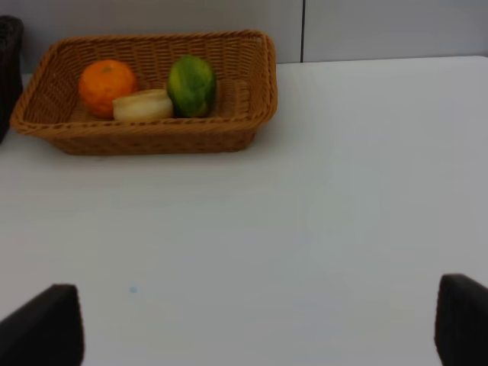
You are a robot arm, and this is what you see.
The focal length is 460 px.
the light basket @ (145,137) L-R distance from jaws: left: 11.4 cm
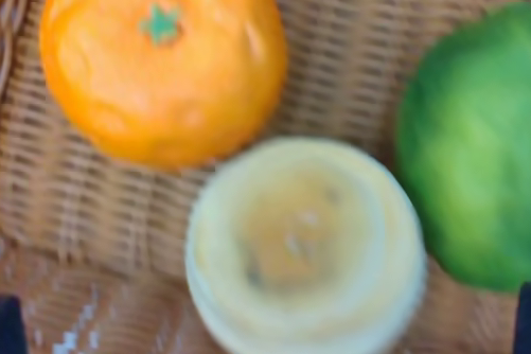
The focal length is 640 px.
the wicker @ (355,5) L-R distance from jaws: right: 3.4 cm
